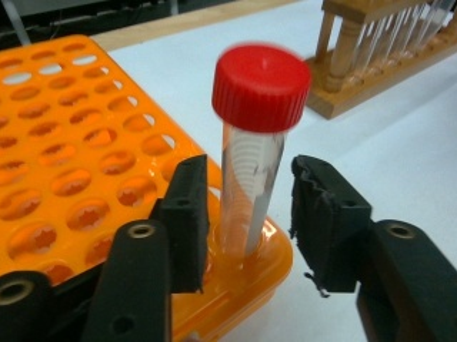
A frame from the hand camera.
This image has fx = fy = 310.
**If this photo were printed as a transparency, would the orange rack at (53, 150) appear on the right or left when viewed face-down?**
Right

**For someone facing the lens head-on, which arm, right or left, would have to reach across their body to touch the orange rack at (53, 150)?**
Left

